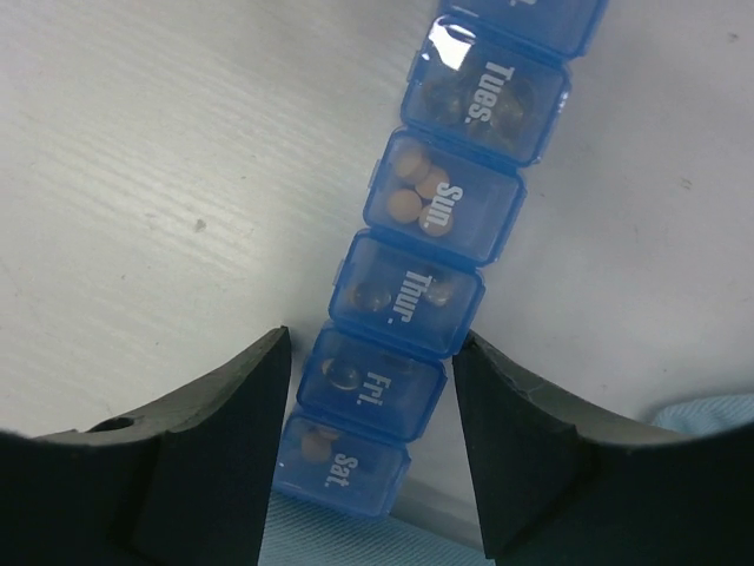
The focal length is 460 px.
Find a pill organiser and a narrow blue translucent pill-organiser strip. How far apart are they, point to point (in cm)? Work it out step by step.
Pill organiser: pixel (336, 468), depth ≈ 13.6 cm
Narrow blue translucent pill-organiser strip: pixel (488, 89), depth ≈ 11.6 cm
Gap in the image plane ≈ 11.2 cm
Depth gap = 13.6 - 11.6 = 2.0 cm
Distance = √(gap in the image plane² + depth gap²) = √(11.2² + 2.0²) = 11.4 cm
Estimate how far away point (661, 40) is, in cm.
13.5
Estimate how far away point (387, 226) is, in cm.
12.4
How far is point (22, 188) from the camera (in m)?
0.139
